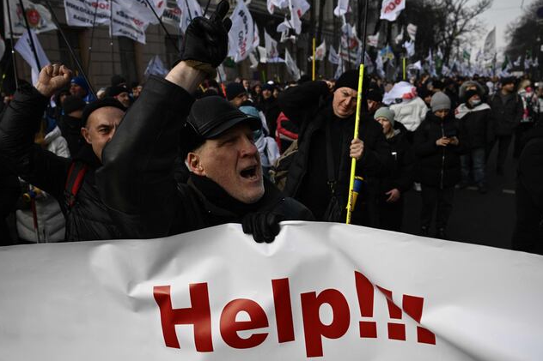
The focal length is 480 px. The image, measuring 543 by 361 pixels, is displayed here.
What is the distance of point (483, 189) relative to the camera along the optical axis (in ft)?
27.5

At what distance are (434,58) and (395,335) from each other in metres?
45.4

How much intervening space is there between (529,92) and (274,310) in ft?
40.7

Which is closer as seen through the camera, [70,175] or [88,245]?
[88,245]

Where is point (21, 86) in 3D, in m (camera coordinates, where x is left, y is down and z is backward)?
(1.18, -0.45, -2.28)

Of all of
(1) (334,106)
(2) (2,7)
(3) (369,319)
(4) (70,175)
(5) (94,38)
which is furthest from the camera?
(5) (94,38)

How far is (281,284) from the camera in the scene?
1376mm

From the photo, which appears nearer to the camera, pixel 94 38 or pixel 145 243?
pixel 145 243

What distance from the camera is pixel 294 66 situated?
14.3m

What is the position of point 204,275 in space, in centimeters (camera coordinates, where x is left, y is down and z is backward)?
(20, 28, -141)

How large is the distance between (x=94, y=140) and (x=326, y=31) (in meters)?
41.1

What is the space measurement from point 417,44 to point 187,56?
50.1 meters

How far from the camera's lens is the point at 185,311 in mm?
1396

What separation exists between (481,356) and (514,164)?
11.0 m

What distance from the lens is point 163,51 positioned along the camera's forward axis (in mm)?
21596

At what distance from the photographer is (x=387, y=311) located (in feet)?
4.35

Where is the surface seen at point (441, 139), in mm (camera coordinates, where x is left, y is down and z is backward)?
(-2047, -496, -5823)

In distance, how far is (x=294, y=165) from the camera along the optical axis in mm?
3676

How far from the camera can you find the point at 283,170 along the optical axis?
13.1 feet

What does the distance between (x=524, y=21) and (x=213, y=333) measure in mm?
77781

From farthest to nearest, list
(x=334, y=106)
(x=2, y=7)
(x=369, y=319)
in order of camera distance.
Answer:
(x=2, y=7), (x=334, y=106), (x=369, y=319)

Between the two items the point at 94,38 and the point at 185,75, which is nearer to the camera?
the point at 185,75

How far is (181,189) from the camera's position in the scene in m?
1.81
